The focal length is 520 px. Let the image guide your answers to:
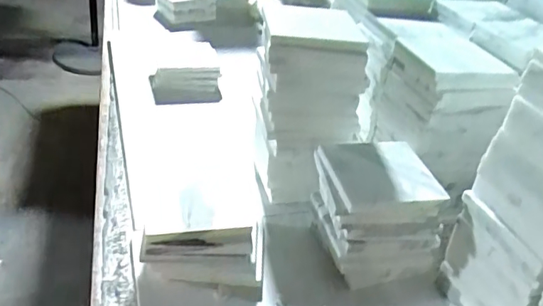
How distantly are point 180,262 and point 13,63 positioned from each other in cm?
164.3

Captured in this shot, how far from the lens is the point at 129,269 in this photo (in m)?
0.54

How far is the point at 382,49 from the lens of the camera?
605mm

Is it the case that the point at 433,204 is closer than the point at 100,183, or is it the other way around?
the point at 433,204

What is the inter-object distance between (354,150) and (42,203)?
2.04 metres

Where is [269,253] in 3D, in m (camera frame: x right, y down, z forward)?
(-0.002, 0.113, 0.589)

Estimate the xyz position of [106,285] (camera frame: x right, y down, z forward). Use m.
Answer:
(-0.165, 0.132, 0.520)

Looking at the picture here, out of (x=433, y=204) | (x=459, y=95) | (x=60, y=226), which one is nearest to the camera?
(x=433, y=204)

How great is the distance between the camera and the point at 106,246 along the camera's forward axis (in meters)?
0.57

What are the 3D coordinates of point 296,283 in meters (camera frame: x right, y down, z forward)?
(0.028, 0.145, 0.581)

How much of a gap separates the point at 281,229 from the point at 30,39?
1.48 m

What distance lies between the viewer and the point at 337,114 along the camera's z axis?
53.7 cm

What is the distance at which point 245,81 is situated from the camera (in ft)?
3.04

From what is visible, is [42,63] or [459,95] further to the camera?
[42,63]

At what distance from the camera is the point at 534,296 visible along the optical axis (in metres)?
0.42

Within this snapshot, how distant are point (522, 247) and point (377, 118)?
278 millimetres

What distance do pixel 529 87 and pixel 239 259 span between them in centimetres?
29.5

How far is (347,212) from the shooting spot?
0.48 m

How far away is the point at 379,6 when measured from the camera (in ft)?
1.77

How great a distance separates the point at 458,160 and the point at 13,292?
1.36m

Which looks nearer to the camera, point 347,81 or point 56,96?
point 347,81

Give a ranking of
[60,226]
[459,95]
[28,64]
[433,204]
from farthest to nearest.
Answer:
[28,64]
[60,226]
[459,95]
[433,204]

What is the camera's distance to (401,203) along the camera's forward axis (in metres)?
0.47
